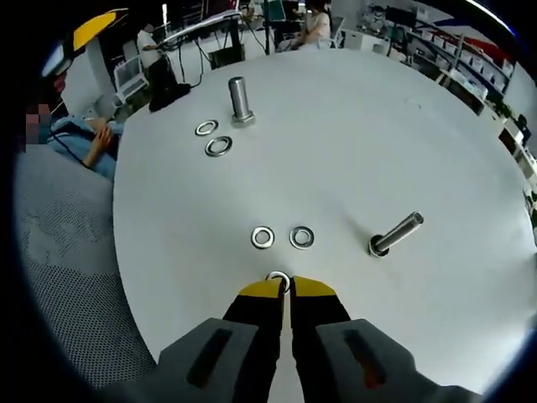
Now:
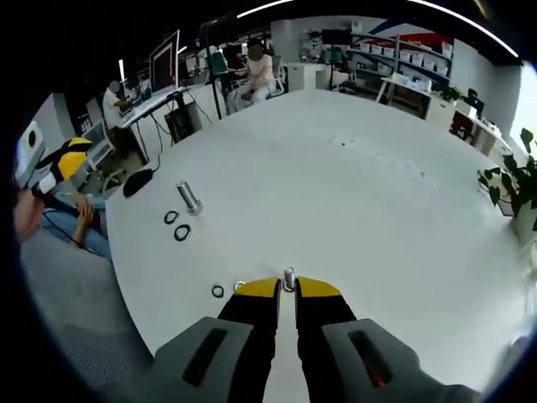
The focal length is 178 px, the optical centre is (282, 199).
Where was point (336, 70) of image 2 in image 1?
[395, 47]
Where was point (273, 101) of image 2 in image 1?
[334, 50]
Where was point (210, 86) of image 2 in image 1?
[262, 31]
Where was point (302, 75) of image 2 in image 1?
[359, 44]
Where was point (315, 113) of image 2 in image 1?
[383, 71]
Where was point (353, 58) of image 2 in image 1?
[413, 42]
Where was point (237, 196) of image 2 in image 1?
[302, 116]
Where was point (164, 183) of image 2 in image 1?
[202, 98]
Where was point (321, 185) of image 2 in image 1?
[402, 133]
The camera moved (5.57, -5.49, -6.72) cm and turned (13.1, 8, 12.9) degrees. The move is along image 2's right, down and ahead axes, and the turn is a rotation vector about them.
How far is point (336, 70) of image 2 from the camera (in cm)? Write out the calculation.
Same point in image 1: (395, 47)
Lens distortion: too large to triangulate
Depth by eye: about 309.5 cm
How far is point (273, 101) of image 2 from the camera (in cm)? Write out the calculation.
Same point in image 1: (334, 50)
Lens distortion: too large to triangulate
Depth by eye: about 73.2 cm
